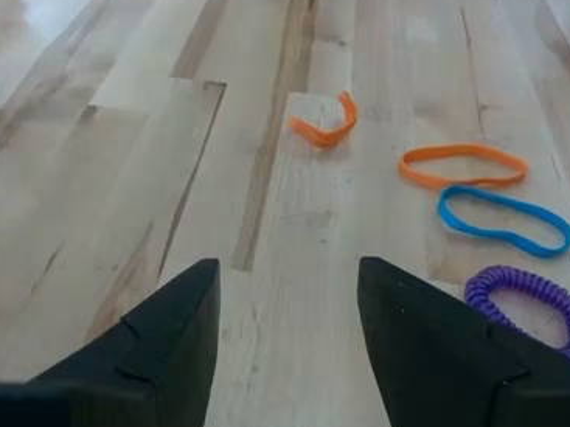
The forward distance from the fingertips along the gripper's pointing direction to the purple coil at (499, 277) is 12.2 centimetres.
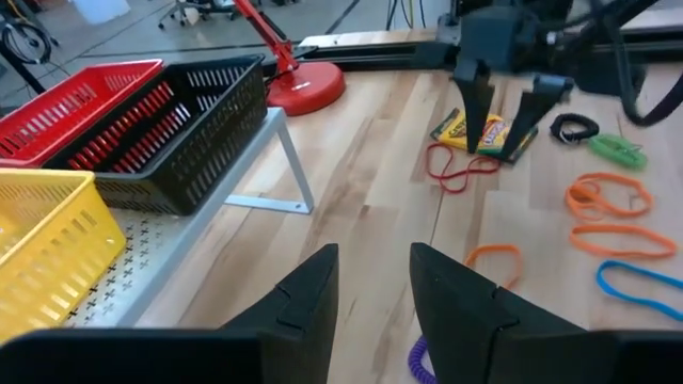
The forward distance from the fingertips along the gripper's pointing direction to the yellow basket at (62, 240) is 7.7 centimetres.
